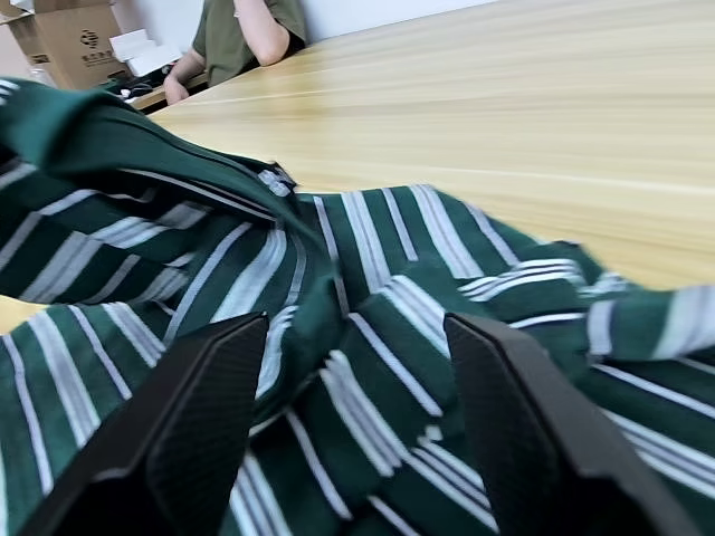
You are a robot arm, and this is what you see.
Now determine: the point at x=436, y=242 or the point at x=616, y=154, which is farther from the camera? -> the point at x=616, y=154
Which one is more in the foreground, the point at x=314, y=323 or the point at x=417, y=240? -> the point at x=314, y=323
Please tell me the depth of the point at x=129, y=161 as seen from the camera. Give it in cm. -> about 11.8 cm
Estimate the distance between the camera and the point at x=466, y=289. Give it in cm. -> about 13.2 cm
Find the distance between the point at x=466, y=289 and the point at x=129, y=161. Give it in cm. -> about 13.1 cm
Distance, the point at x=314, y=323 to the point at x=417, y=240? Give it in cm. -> about 6.4 cm
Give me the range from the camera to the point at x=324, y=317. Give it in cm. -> about 13.3 cm
